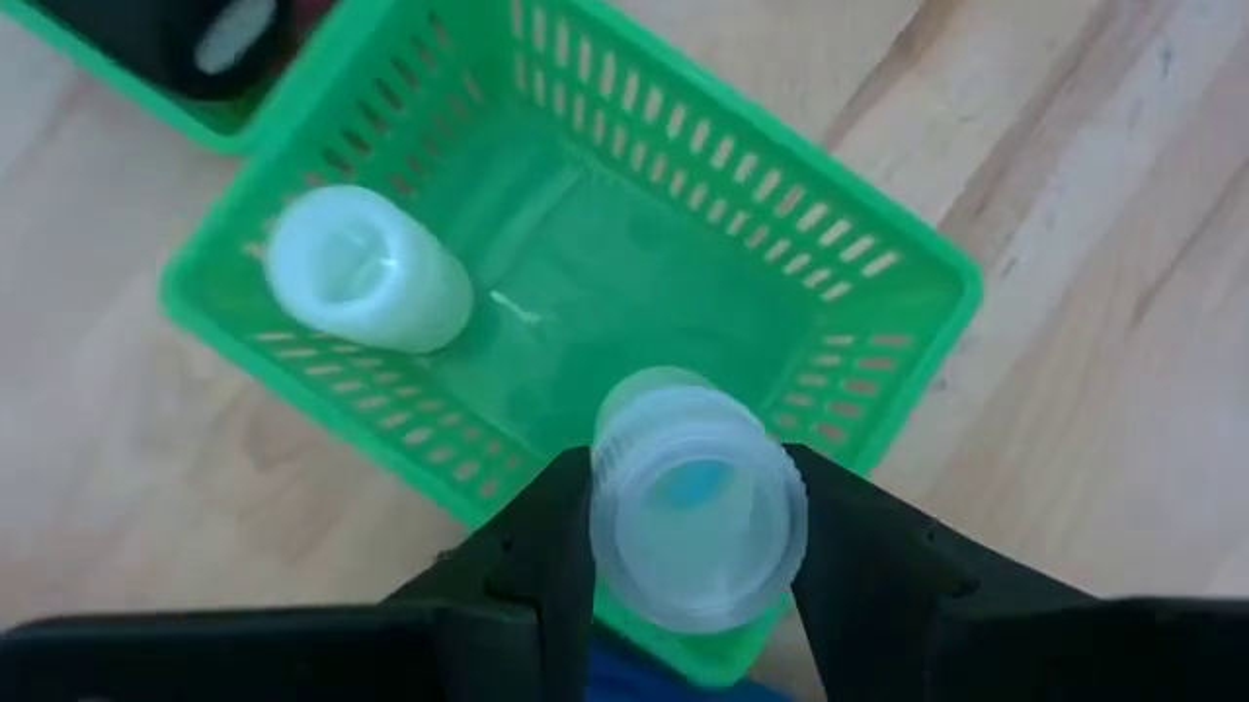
Q: How wide is the small white bottle located at (371, 283), for grasping purposes?
A: about 31 mm
Q: Let me know the depth of the small white bottle located at (371, 283).
A: about 139 mm
Q: In three-dimensional space, how far apart are the small white bottle located at (371, 283) and the basket located at (666, 236)?
A: about 96 mm
